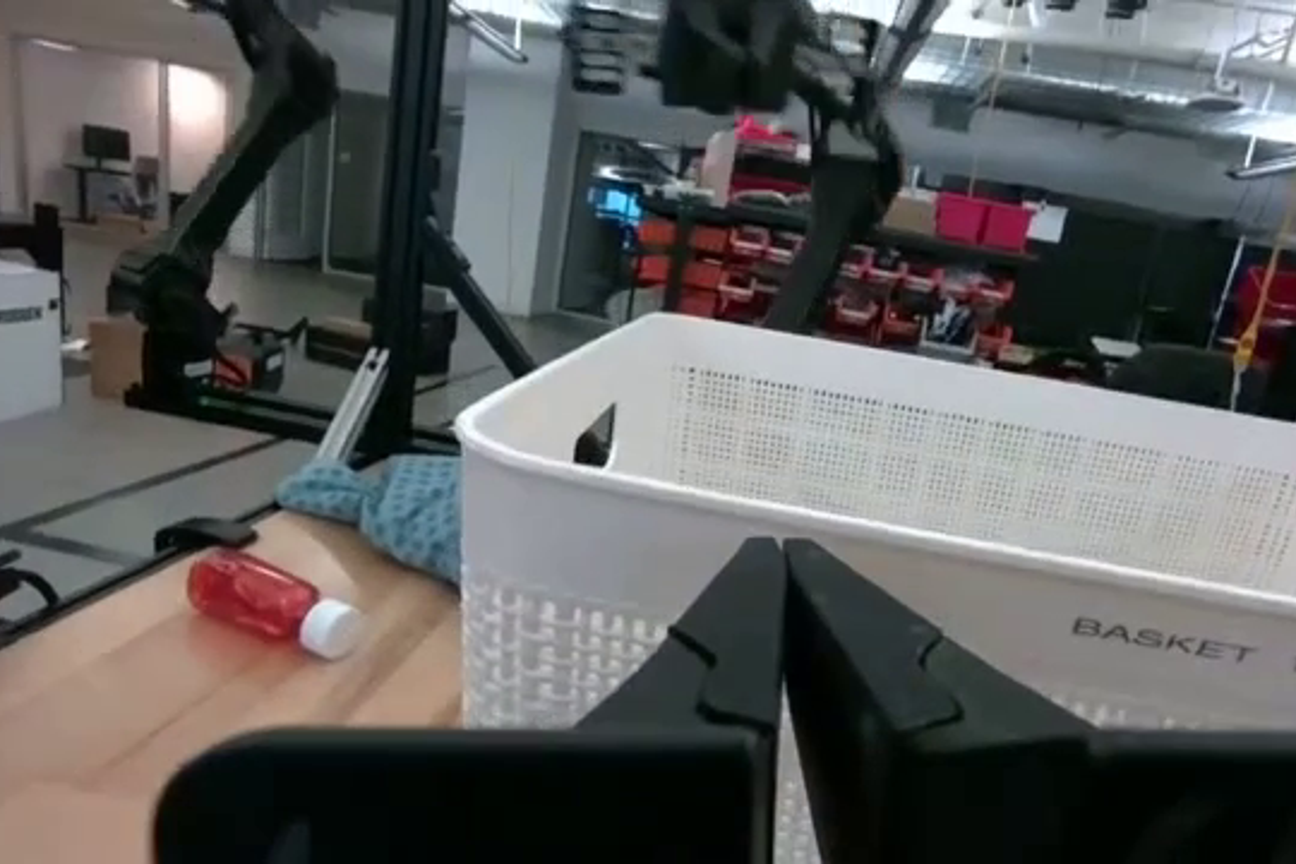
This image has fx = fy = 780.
(1) I'd like to know the width of the bottle at [250, 596].
Solution: About 1.4 in
(2) Please tell me the depth of the bottle at [250, 596] as seen from the camera.
Solution: About 17.1 in
